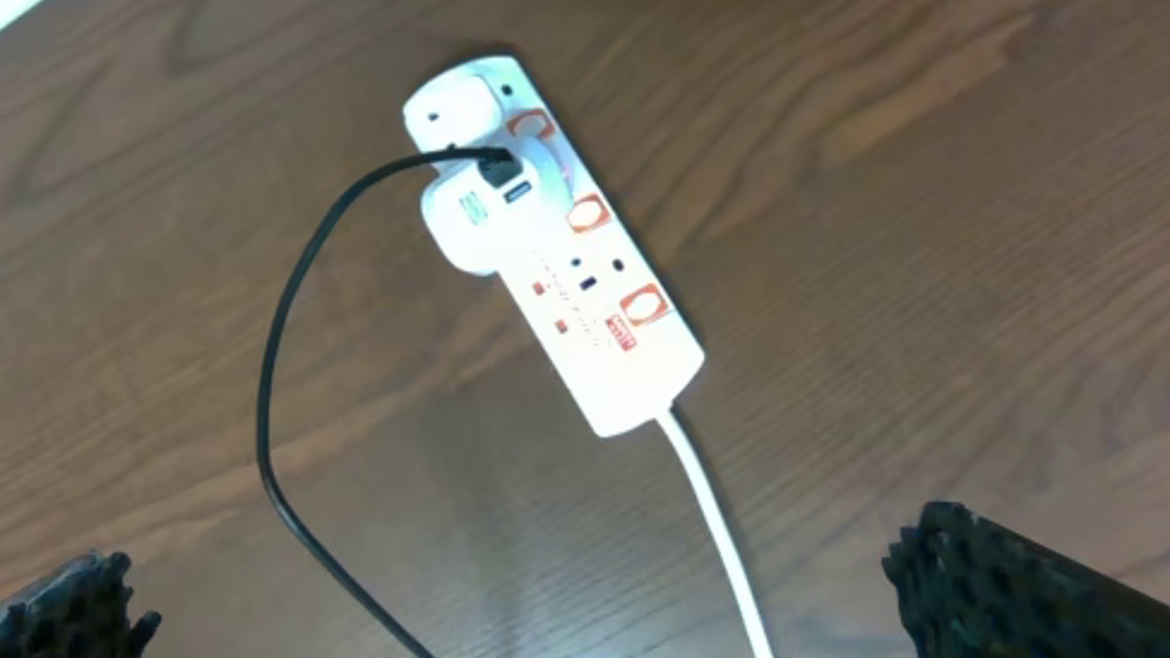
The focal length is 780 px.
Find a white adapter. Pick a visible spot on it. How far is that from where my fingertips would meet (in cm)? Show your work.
Where the fingertips would meet: pixel (483, 599), depth ≈ 9.5 cm
White adapter: pixel (527, 224), depth ≈ 36.8 cm
Forward = object depth - fingertip depth = 36.8 - 9.5 = 27.3 cm
Right of the fingertips ≈ 2.0 cm
Down from the fingertips ≈ -7.7 cm
Straight-line distance = √(forward² + right² + down²) = √(27.3² + 2.0² + (-7.7)²) = 28.4 cm
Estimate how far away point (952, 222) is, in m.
0.385
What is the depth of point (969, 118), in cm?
38.9
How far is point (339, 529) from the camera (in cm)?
42.8
